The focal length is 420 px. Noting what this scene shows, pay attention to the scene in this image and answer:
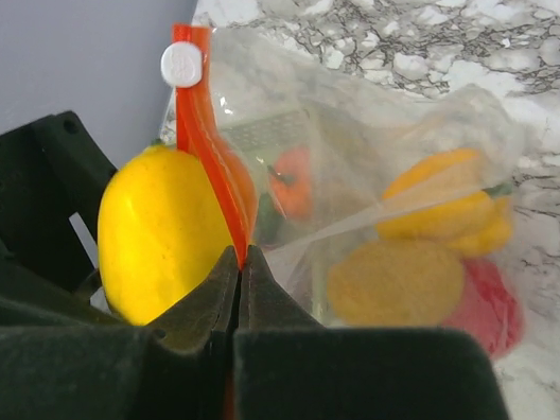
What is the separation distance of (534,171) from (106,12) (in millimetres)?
590

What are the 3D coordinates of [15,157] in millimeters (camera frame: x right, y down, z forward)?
(-121, -24, 183)

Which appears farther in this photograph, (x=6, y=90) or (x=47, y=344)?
(x=6, y=90)

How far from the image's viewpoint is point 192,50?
131mm

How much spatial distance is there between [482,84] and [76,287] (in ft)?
1.15

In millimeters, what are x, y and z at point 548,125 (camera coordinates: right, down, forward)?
(209, -66, 328)

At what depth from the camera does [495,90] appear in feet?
1.16

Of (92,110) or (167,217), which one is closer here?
(167,217)

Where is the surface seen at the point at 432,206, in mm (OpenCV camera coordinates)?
(108, -3, 302)

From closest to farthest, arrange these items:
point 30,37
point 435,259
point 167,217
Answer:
point 167,217, point 435,259, point 30,37

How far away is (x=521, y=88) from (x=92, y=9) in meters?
0.56

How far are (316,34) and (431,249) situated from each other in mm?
301

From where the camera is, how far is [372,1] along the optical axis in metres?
0.43

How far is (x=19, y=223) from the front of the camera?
0.590 feet

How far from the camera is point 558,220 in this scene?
12.68 inches

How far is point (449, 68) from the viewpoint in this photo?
0.38 m

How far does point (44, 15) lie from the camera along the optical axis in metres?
0.54

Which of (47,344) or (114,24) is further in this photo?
(114,24)

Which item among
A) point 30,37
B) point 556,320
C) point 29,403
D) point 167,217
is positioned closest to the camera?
point 29,403

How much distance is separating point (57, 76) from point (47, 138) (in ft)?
1.56

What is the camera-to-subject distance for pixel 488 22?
0.36 meters

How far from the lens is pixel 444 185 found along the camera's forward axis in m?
0.32

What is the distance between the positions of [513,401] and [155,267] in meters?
0.32
